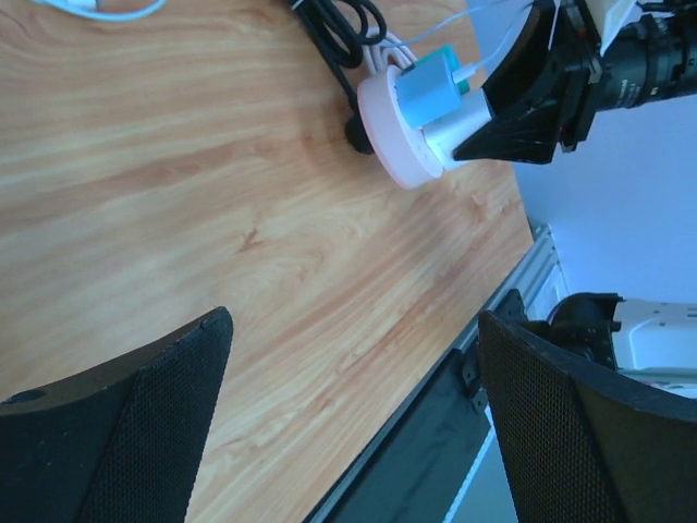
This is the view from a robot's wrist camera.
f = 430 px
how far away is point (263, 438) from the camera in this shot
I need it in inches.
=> Close to 11.7 inches.
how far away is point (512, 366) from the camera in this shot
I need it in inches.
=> Close to 4.5 inches.
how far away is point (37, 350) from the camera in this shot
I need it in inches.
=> Close to 8.3 inches.
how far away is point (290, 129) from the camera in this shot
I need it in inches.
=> Close to 13.7 inches.
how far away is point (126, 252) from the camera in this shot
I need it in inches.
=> Close to 9.7 inches.
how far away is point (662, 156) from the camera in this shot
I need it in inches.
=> Close to 24.4 inches.
